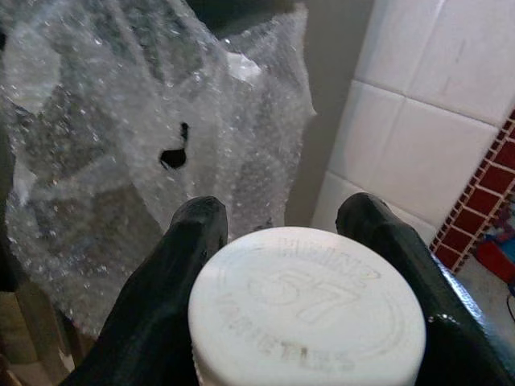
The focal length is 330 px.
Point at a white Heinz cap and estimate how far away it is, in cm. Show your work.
Pixel: (295, 305)
Endpoints: (189, 306), (419, 306)
Size in pixels = 419 - 189 = 230 px
True size ≈ 4.1 cm
Distance from the camera = focal length · true size / size in pixels = 330 · 4.1 / 230 = 5.9 cm
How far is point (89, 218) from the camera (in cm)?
28.4
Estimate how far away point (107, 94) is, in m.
0.24
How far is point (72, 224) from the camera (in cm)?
28.0
